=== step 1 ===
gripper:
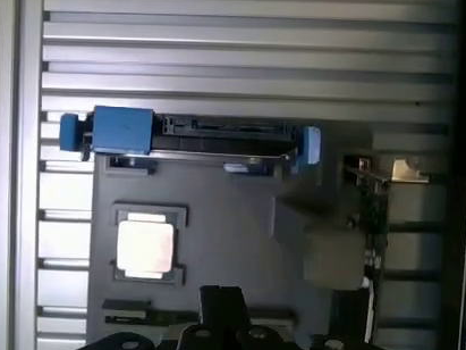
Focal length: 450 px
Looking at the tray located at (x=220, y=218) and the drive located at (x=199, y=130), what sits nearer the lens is the drive.
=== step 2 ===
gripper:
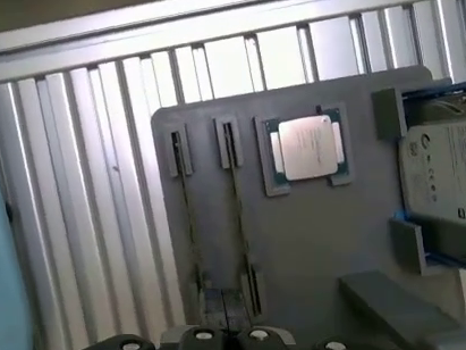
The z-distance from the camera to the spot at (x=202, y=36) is 329 mm.
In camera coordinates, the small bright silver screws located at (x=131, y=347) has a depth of 100 mm.
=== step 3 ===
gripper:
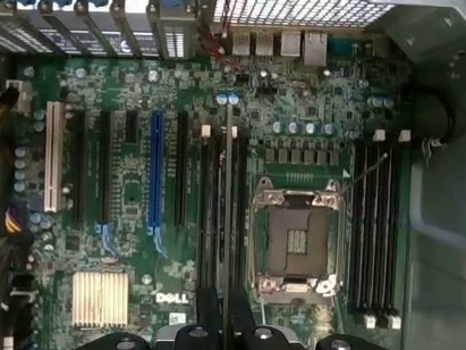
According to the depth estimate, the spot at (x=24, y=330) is 336 mm from the camera.
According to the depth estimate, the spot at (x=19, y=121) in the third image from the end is 347 mm from the camera.
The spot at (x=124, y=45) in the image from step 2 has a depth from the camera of 324 mm.
